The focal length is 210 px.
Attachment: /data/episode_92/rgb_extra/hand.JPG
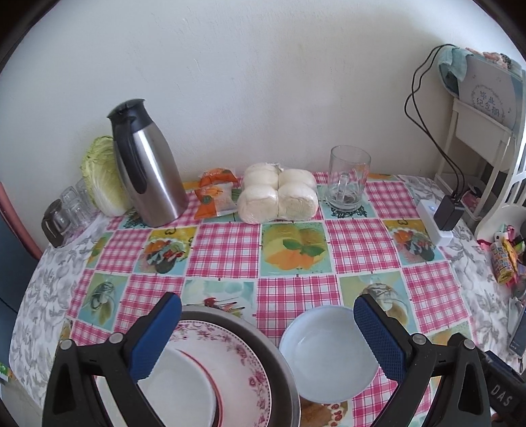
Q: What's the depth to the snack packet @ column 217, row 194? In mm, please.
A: 411
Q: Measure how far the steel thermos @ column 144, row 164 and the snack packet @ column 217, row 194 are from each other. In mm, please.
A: 159
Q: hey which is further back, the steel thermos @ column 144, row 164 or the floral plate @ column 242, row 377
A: steel thermos
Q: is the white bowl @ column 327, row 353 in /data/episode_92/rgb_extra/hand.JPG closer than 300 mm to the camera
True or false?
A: True
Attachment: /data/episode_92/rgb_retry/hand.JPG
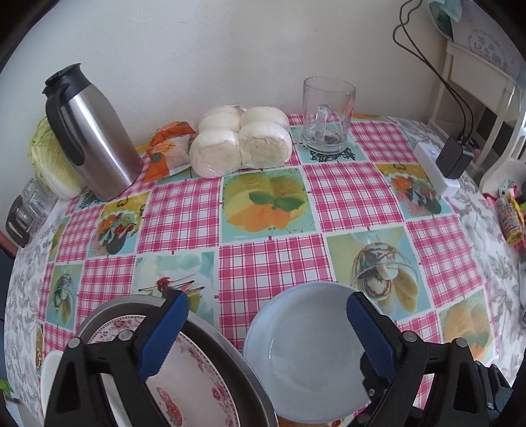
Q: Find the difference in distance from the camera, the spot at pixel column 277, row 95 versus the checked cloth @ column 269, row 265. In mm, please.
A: 195
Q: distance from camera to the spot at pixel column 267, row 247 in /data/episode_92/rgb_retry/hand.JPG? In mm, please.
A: 235
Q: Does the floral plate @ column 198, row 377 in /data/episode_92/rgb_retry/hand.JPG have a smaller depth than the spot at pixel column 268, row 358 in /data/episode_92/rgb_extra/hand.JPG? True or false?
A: True
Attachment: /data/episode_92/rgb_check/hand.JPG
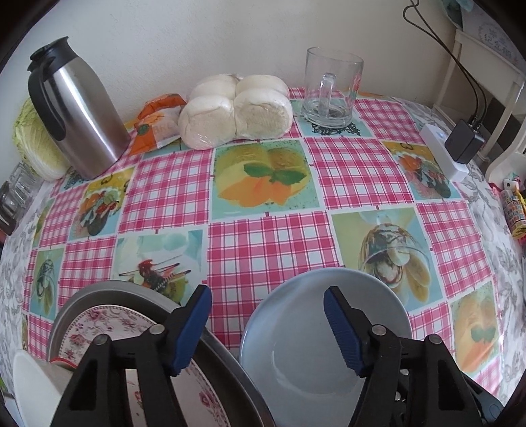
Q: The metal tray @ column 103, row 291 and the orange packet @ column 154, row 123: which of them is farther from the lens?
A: orange packet
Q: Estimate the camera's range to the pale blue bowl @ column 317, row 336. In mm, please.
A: 138
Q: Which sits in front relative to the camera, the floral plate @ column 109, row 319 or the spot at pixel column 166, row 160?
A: floral plate @ column 109, row 319
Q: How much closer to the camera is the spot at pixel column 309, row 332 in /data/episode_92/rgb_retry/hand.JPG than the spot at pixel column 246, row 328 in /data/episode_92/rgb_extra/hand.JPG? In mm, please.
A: 46
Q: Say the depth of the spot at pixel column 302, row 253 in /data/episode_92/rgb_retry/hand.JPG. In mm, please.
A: 227
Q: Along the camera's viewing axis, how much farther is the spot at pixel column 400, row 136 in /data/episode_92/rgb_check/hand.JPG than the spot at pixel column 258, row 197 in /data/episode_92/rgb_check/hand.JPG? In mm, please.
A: 60
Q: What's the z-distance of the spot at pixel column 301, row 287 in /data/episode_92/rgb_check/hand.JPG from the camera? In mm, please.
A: 126
